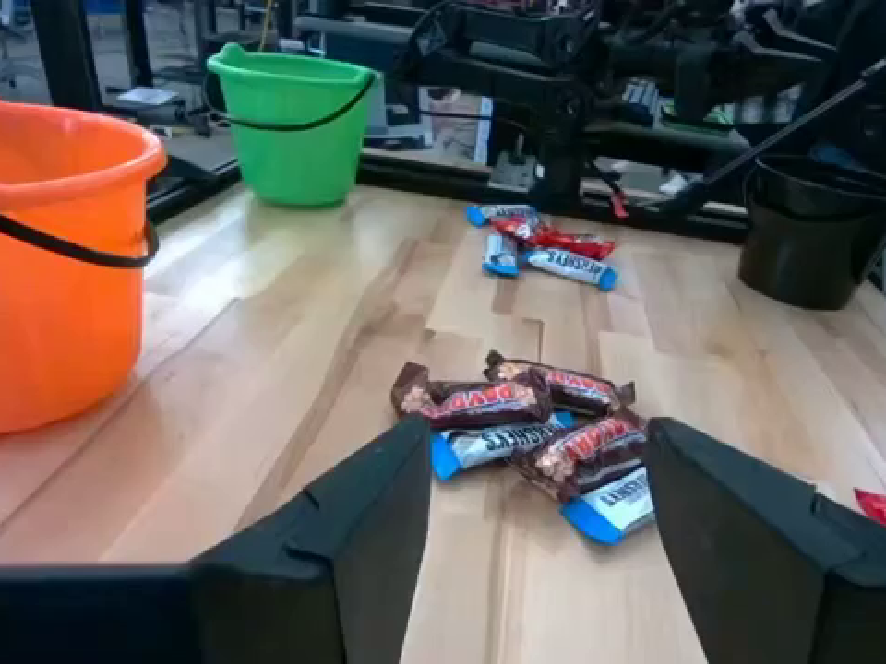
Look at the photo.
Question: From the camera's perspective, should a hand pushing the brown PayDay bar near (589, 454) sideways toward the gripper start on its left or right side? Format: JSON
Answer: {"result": "right"}

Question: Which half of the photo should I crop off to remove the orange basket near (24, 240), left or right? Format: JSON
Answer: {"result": "left"}

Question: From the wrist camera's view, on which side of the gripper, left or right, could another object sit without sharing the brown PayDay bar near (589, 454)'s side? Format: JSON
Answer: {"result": "left"}

